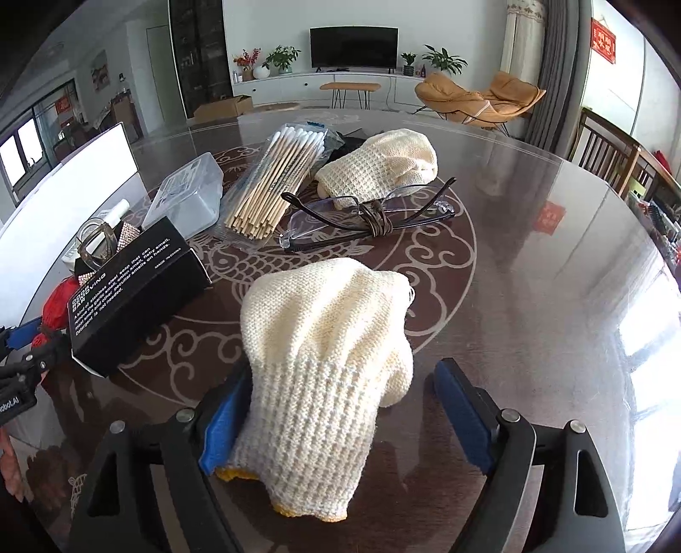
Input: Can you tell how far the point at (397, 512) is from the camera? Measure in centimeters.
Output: 7.9
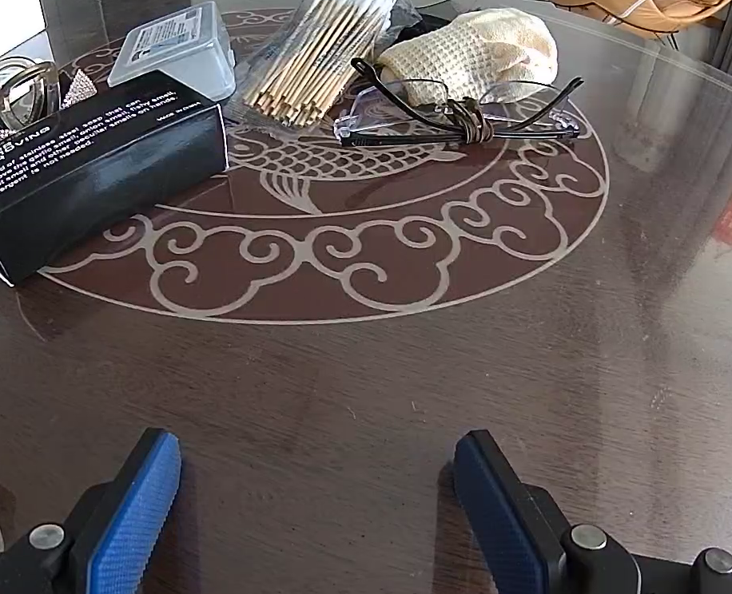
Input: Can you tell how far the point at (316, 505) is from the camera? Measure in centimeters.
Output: 11.3
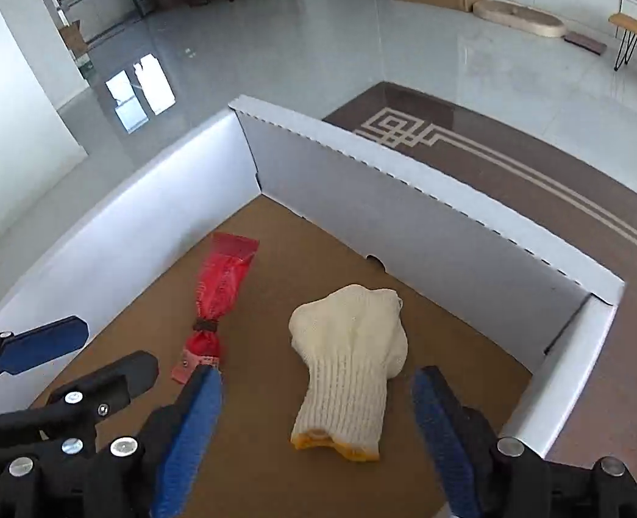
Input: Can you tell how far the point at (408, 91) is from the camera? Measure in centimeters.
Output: 42.5
